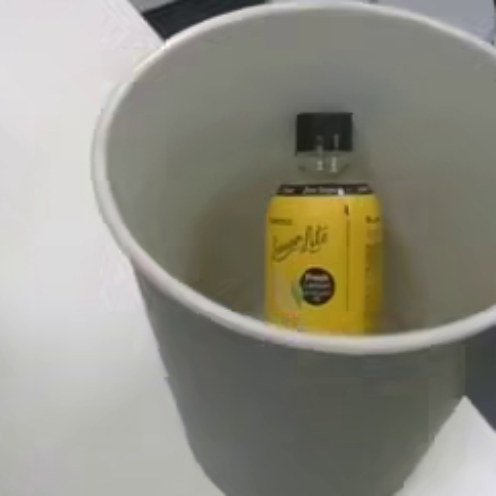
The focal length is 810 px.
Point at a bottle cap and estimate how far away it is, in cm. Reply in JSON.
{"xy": [310, 134], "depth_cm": 42.8}
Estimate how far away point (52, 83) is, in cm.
71.6
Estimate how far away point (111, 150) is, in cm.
34.5
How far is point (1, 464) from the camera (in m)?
0.489
